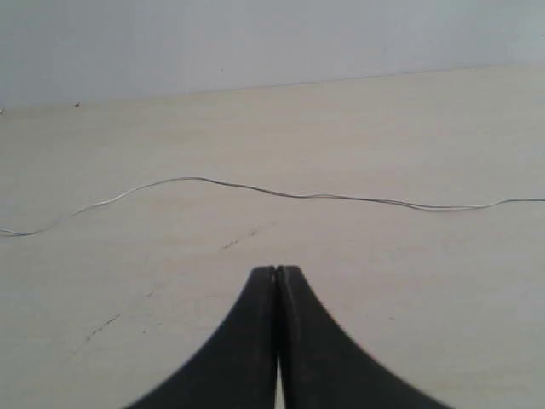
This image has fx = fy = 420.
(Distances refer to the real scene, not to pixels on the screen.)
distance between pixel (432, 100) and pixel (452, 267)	32 centimetres
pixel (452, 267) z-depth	34 centimetres
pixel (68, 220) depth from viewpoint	43 centimetres
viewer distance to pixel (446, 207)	40 centimetres
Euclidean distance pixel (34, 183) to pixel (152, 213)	16 centimetres
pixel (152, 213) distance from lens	43 centimetres
